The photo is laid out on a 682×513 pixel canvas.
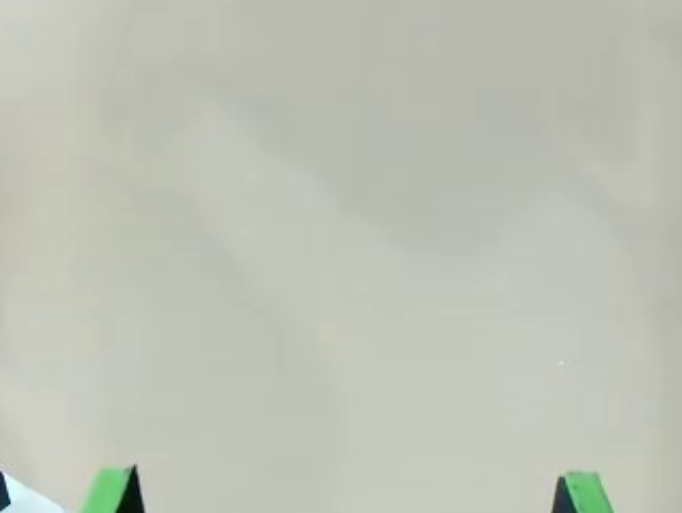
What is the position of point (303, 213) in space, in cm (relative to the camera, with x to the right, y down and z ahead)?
(-1.8, -2.1, 35.8)

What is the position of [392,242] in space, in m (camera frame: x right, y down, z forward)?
(0.023, -0.006, 0.332)

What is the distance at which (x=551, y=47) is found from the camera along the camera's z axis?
26.6cm

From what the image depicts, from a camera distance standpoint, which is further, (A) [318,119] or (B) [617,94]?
(A) [318,119]

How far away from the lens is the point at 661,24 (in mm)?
239

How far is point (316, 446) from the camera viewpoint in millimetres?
392

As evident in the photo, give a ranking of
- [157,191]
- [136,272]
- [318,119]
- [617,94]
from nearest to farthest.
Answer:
[617,94] → [318,119] → [157,191] → [136,272]

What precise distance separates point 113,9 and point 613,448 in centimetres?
35.0

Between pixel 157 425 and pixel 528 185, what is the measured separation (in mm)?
304

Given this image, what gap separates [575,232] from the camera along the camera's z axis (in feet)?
0.915

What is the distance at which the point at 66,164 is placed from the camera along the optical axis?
47.2cm

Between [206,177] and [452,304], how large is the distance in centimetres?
15.2

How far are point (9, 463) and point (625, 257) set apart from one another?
1.993ft

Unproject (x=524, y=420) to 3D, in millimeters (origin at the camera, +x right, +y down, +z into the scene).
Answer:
(78, 70, 311)

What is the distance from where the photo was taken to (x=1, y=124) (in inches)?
20.32

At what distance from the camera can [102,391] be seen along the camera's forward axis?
1.680ft

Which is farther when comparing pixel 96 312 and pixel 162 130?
pixel 96 312

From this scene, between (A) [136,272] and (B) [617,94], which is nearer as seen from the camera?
(B) [617,94]

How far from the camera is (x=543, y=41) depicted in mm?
268

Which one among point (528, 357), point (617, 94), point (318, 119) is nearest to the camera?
point (617, 94)

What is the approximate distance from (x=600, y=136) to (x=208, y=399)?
27.8cm

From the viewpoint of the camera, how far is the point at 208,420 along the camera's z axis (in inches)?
17.47

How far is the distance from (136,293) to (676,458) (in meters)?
0.324
